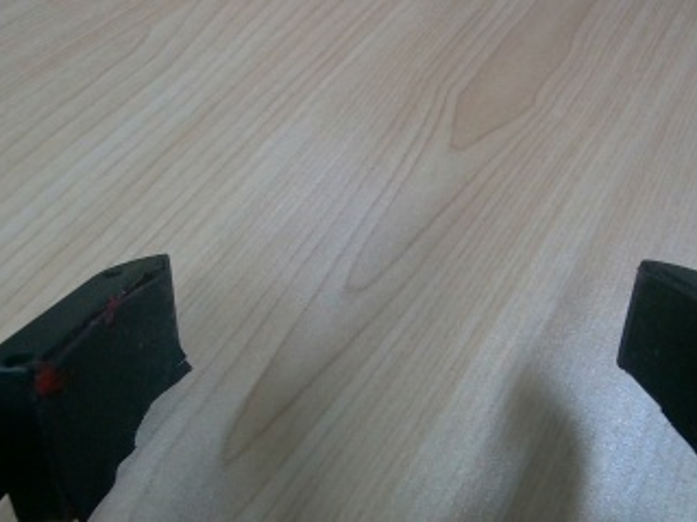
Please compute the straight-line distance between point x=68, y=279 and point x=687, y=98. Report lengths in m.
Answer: 0.201 meters
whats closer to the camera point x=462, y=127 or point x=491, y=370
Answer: point x=491, y=370
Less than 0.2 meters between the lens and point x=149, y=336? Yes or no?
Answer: yes
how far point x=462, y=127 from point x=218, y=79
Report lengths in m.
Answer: 0.089 meters
